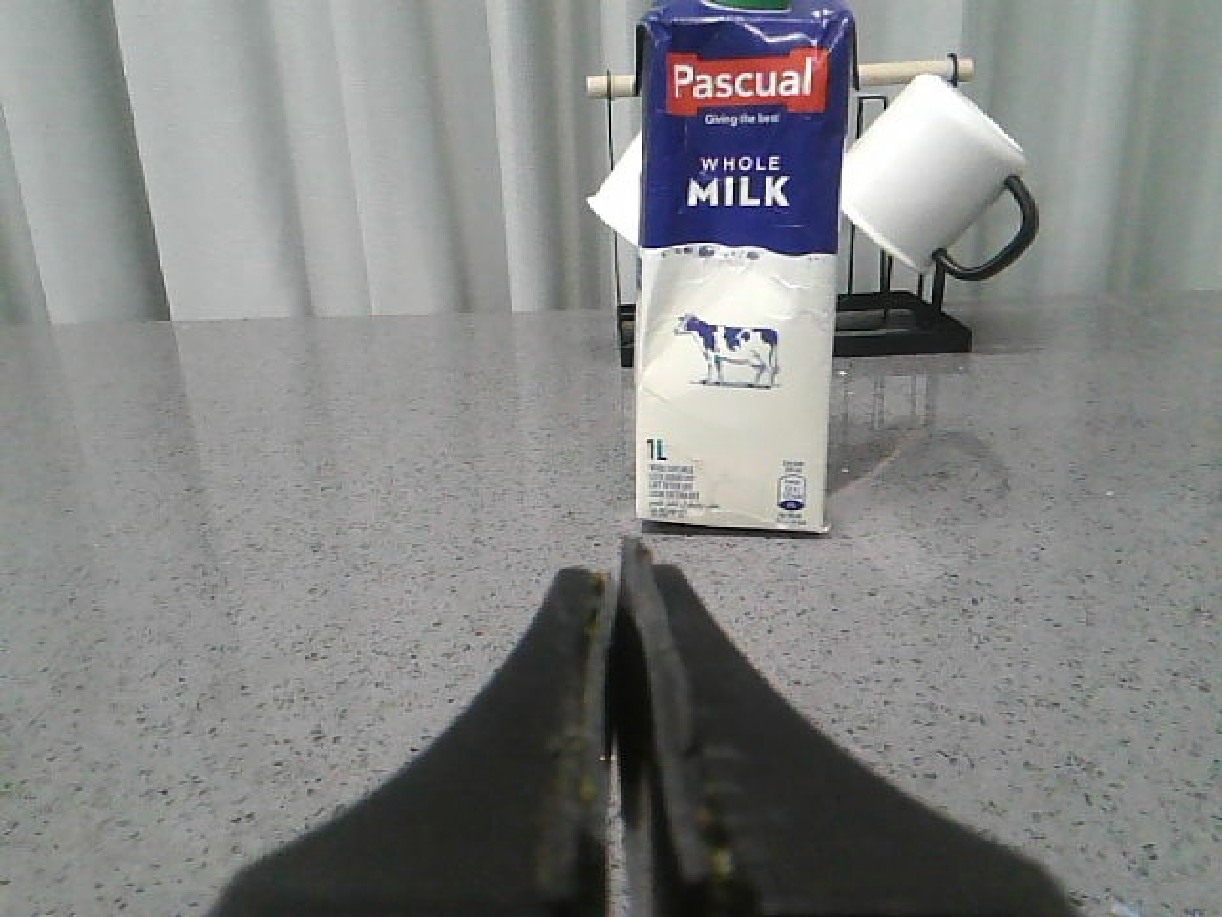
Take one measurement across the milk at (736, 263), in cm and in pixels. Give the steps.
Real size ≈ 6.9 cm
Endpoints: (639, 260), (834, 267)
Apparent size = √((834 - 639)² + (267 - 260)²) = 195 px
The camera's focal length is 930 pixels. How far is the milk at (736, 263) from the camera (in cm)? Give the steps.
Depth = focal length × real size / apparent size = 930 × 6.9 / 195 = 32.9 cm
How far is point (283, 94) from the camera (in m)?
0.746
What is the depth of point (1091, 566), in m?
0.336
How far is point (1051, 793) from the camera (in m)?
0.232
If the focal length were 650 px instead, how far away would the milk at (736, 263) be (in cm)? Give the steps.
Depth = focal length × real size / apparent size = 650 × 6.9 / 195 = 23.0 cm
